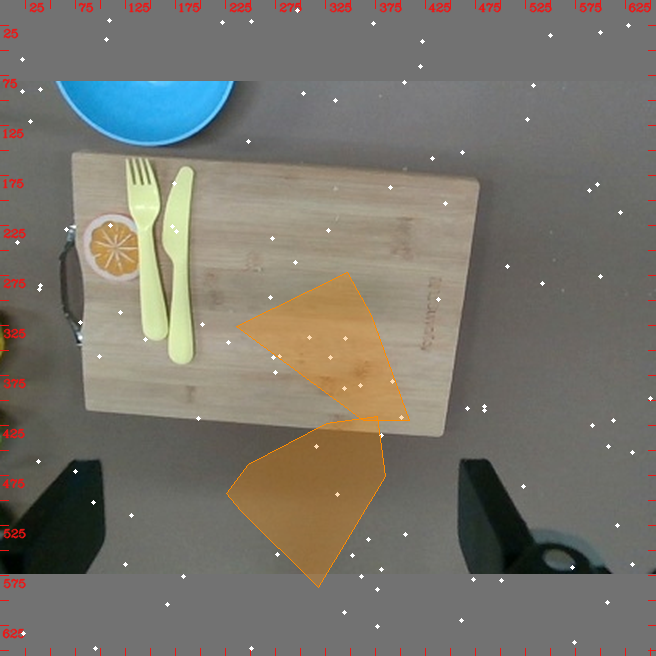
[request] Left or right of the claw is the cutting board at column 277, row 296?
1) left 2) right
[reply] 1) left
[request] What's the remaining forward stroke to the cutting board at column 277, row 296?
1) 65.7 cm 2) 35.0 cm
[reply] 2) 35.0 cm
